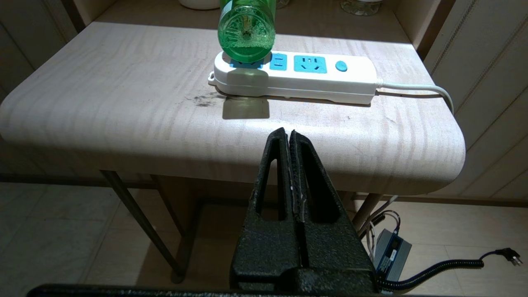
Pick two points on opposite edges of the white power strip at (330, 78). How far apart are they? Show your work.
True size ~ 5.1 cm
Edges: (329, 100), (333, 54)
Size in pixels = sqrt((333 - 329)**2 + (100 - 54)**2) = 46 px
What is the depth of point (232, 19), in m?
0.189
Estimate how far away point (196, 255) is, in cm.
104.7
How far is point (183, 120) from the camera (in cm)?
27.0
